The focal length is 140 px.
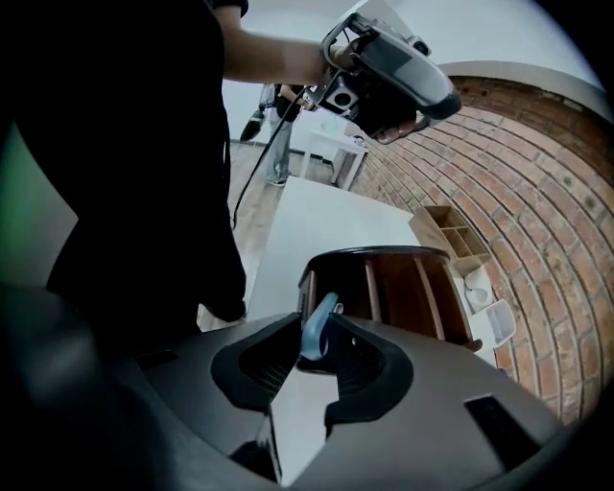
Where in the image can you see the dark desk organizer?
[403, 289]

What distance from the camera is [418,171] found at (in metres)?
0.573

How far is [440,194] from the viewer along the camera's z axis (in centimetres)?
45.2

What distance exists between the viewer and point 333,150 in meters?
2.190

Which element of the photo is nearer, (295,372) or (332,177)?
(295,372)

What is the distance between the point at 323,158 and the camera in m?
2.306

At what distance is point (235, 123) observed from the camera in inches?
78.26

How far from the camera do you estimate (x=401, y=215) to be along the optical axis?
40.8 centimetres

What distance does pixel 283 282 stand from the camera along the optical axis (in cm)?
18.6

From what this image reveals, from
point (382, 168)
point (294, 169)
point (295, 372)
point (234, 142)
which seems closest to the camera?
point (295, 372)

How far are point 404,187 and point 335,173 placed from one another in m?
1.394

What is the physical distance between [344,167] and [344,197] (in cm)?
135.1

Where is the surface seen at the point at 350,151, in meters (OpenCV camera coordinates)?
(0.335, -0.781, 1.073)

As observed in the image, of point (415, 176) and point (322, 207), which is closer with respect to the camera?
point (322, 207)

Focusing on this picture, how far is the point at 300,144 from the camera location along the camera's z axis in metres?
2.220

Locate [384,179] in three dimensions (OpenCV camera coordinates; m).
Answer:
(0.487, -0.425, 0.855)

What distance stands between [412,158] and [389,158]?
0.212 metres

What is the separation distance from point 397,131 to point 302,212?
0.720ft
